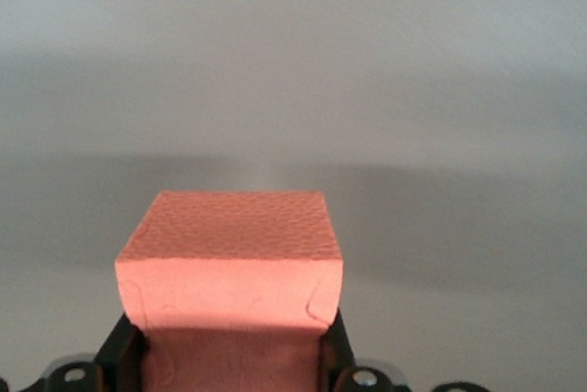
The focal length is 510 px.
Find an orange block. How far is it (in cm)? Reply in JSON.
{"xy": [230, 276], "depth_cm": 13.4}
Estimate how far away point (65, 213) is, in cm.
29.7
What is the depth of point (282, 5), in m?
0.265
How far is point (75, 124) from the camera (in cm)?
28.5
